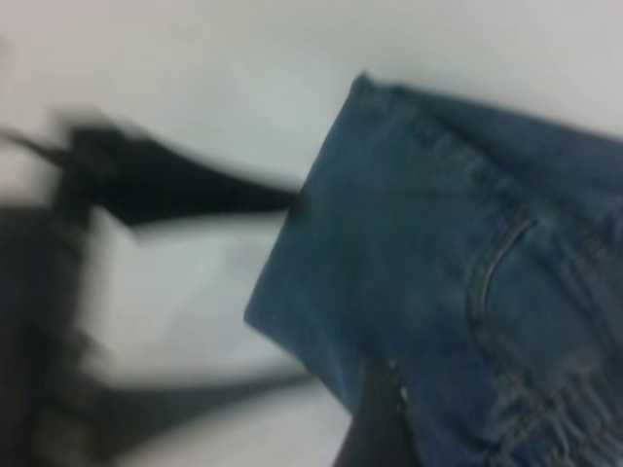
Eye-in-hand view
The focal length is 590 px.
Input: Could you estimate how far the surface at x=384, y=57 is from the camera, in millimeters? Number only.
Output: 434
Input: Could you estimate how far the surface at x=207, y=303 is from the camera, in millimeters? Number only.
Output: 498
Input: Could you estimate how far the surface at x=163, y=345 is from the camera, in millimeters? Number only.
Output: 523
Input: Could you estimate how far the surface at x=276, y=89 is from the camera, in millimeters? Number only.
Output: 481
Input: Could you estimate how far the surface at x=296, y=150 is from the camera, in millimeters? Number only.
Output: 464
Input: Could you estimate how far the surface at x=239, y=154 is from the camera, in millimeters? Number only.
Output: 495
